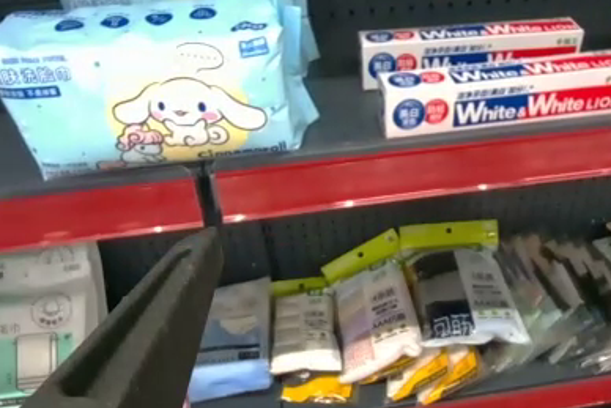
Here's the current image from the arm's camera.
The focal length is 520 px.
Input: Should I tell a person facing the camera to turn to their right from the white pack at <460, 44> to find the blue-and-white pack at <155, 82>?
[A] no
[B] yes
Output: [B]
Input: To find the white pack at <460, 44> in the image after spotting the wipes pack at <29, 309>, should I look right or left?
[A] right
[B] left
Output: [A]
Input: If you average the pixel positions of the smaller pack at <470, 317> and the blue-and-white pack at <155, 82>, is the result to the left or right of the blue-and-white pack at <155, 82>?
[A] left
[B] right
Output: [B]
Input: Someone ordered these by distance from the lens, farthest first: the smaller pack at <470, 317>, then the blue-and-white pack at <155, 82>. Is that wrong or correct?
[A] correct
[B] wrong
Output: [A]
Input: Were this image turned on its side clockwise, would the smaller pack at <470, 317> be shown below or above the wipes pack at <29, 309>?
[A] below
[B] above
Output: [A]
